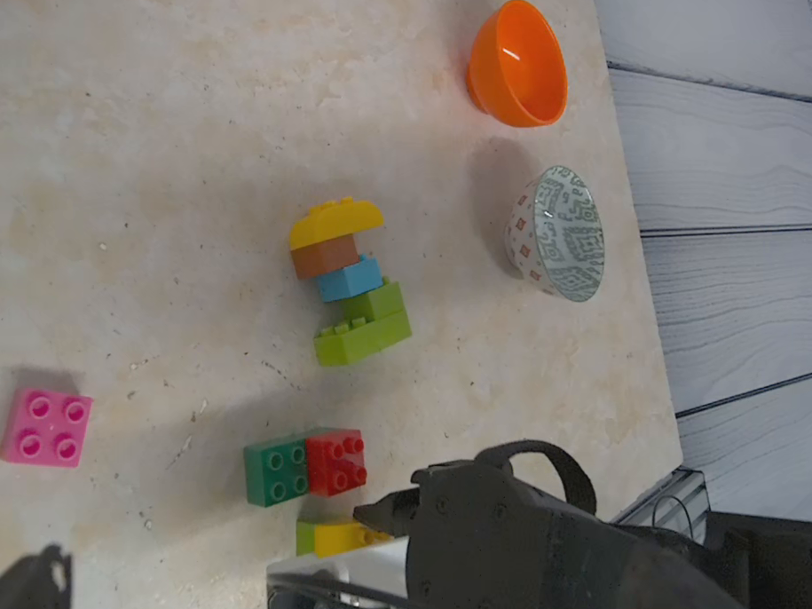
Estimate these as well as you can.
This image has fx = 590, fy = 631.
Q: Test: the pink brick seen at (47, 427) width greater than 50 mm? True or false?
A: False
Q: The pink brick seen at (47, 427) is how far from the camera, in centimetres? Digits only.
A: 28.0
